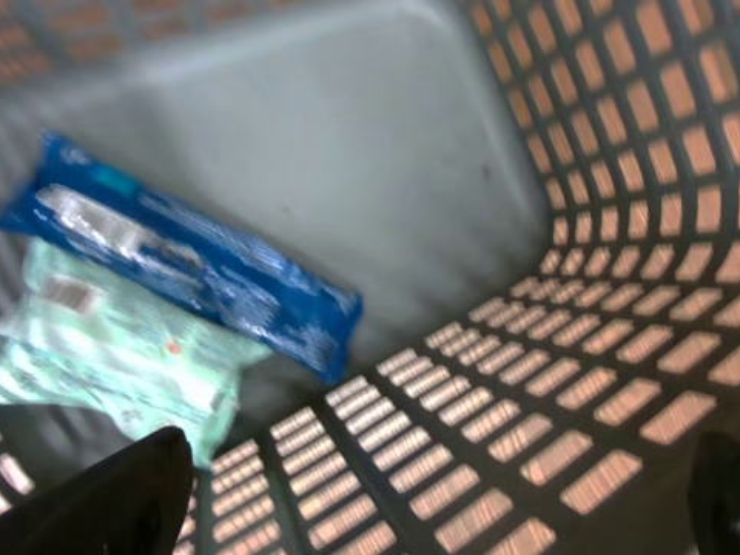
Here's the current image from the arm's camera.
**By how much, and which way, is the barcode located at (65, 292) off to the side of the gripper?**
Left: 19.4 cm.

**How deep is the barcode located at (65, 292) relative to the fingertips, in the gripper's pointing direction?**
~16.1 cm.

